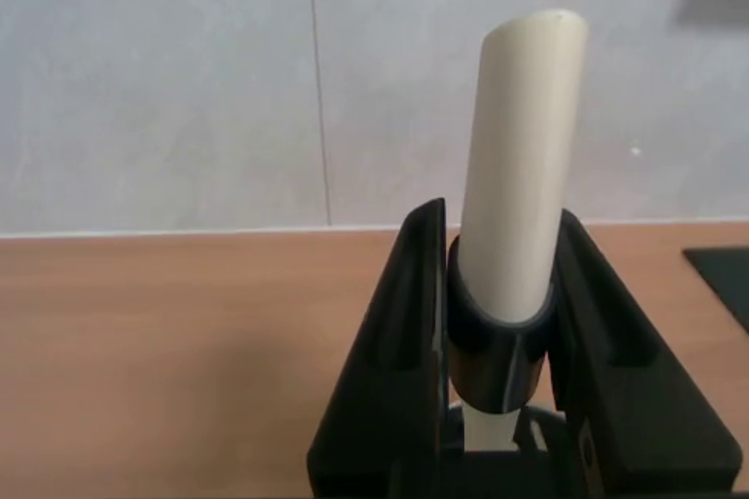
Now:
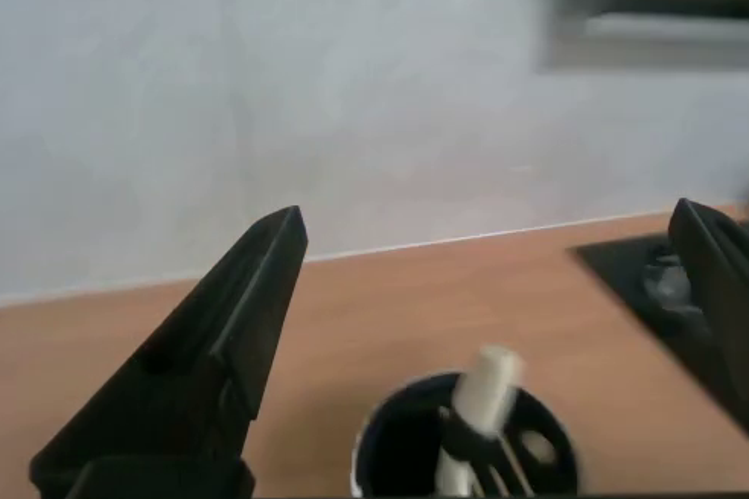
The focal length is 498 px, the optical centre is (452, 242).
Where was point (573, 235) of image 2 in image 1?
[688, 234]
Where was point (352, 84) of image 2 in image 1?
[440, 26]
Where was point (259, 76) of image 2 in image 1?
[334, 9]
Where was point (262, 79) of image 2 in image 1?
[337, 13]
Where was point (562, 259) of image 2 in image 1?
[675, 263]
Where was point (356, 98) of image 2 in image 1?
[444, 43]
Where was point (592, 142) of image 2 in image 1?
[731, 122]
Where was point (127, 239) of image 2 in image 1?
[190, 183]
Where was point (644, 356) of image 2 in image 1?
out of view
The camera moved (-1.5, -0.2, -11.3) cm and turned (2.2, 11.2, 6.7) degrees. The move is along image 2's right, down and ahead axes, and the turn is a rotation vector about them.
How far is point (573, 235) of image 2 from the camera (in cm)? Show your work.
In image 1: (688, 234)
Lens distortion: small
Without the rotation = (688, 234) rotated by (-2.2, -11.2, -6.7) degrees = (576, 233)
Parallax in x = 576 - 573 = 3 px, too small to triangulate
Estimated depth ≈ 96.6 cm
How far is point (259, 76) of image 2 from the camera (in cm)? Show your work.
In image 1: (334, 9)
Lens distortion: small
Without the rotation = (334, 9) rotated by (-2.2, -11.2, -6.7) degrees = (200, 38)
Parallax in x = 200 - 259 = -59 px
Pixels from centre = 200 - 452 = -252 px
Depth = (focal length * move right - pixels from centre * move ahead) / parallax = (498 * (-1.5) - (-252) * (-11.3)) / (-59) = (-747 - 2847.6) / (-59) = -3594.6 / (-59) = 60.9 cm
